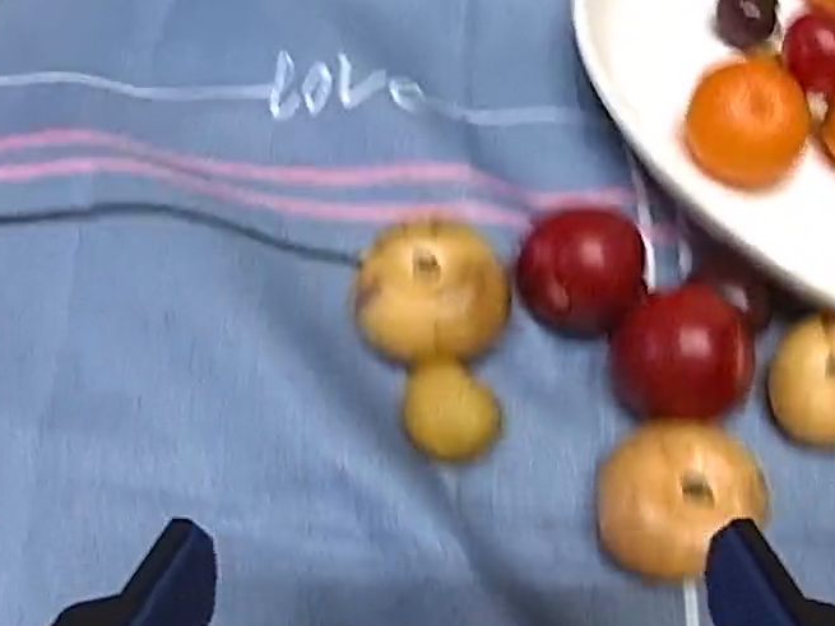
Would the dark red fruit located at column 581, row 262 turn out narrow enough for fingers spreading to 2.2cm?
A) Yes
B) No

B) No

Identify the direction, left or right, in which the dark red fruit located at column 581, row 262 must move to be horizontally centred in the picture.
A) left
B) right

A) left

